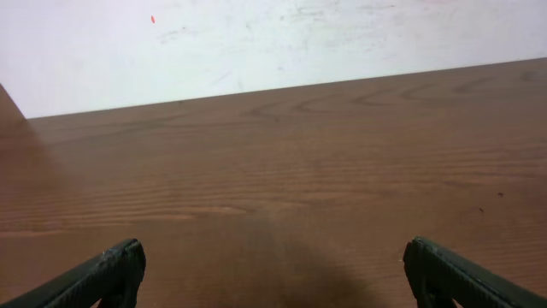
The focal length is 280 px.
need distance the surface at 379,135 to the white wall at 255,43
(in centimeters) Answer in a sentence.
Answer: From the surface at 379,135 to the white wall at 255,43 it is 29.4 cm.
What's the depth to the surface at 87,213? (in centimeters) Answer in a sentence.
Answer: Measured from the camera, the surface at 87,213 is 34.8 cm away.
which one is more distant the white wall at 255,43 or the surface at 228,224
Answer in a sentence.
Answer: Comparing how far the white wall at 255,43 and the surface at 228,224 are from the camera, the farther is the white wall at 255,43.
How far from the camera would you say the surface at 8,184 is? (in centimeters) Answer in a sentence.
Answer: The surface at 8,184 appears at a camera distance of 41.7 cm.
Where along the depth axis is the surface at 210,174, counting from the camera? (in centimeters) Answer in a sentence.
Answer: Measured from the camera, the surface at 210,174 is 38.7 cm away.
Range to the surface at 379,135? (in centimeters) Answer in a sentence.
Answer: The surface at 379,135 has a depth from the camera of 42.2 cm.
